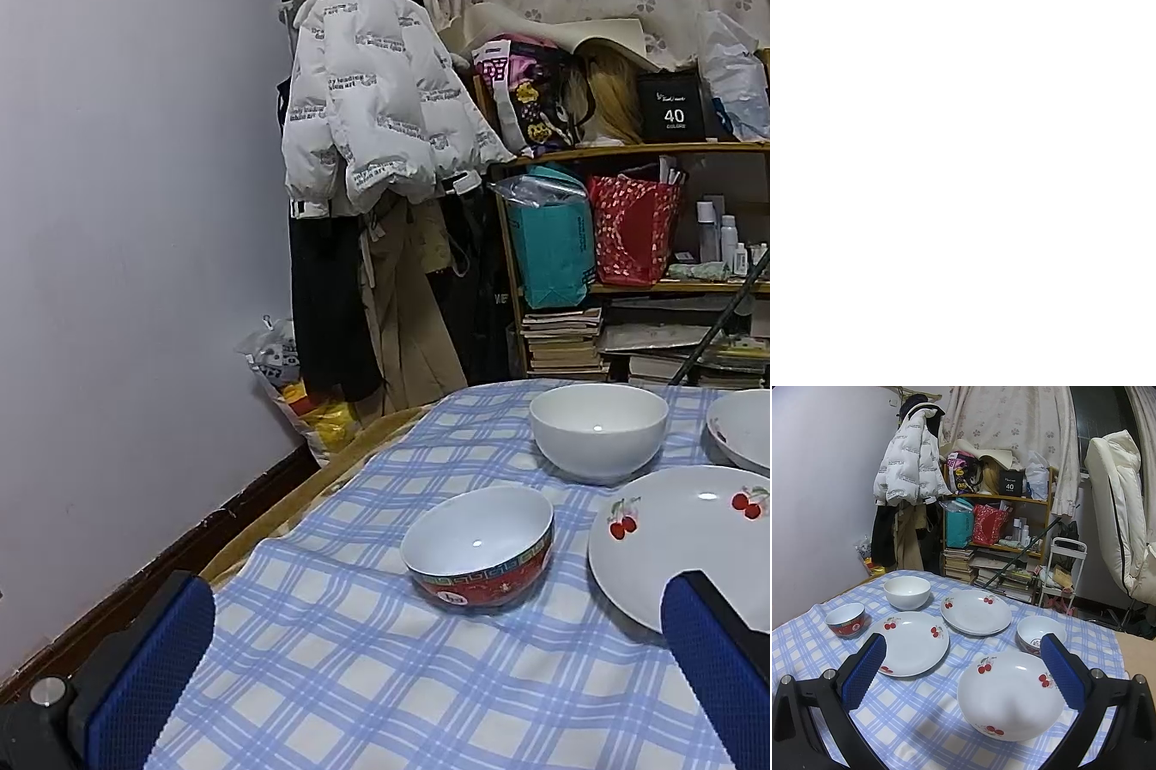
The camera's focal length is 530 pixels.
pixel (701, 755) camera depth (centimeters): 19.1
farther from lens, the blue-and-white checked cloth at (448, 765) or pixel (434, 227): pixel (434, 227)
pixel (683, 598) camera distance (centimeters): 8.7
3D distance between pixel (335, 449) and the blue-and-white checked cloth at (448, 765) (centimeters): 113.0
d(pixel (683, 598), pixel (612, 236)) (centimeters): 116.4
